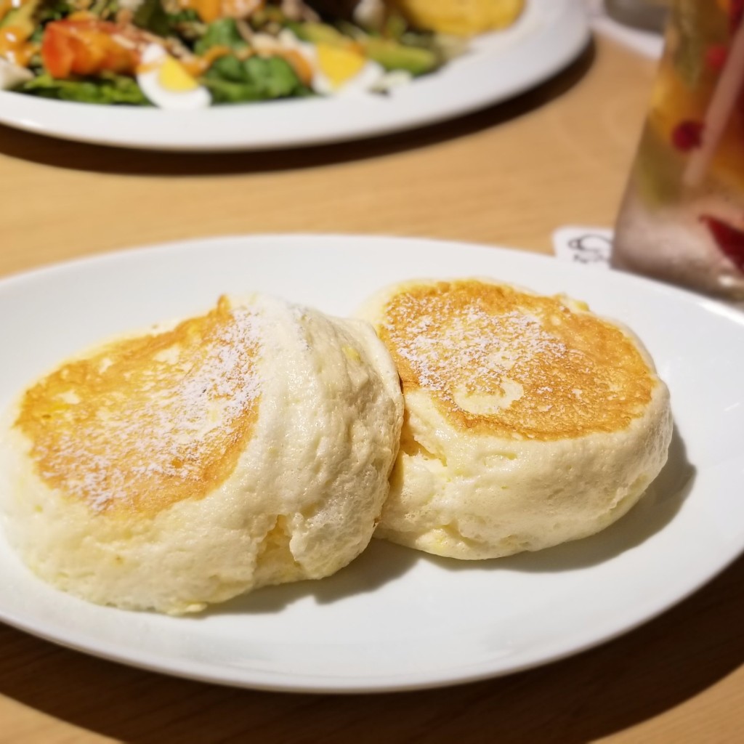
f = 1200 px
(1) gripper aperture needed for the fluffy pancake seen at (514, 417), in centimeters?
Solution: Around 10.2 centimeters across.
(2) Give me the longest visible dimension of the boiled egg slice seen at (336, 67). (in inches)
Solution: Around 2.2 inches long.
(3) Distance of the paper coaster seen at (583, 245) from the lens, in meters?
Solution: Its depth is about 0.520 meters.
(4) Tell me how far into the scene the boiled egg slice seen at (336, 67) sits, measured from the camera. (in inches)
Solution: Depth: 24.8 inches.
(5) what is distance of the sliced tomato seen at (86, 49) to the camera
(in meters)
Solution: The depth is 0.599 meters.
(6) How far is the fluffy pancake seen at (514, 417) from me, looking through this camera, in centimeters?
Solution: 36.2 centimeters.
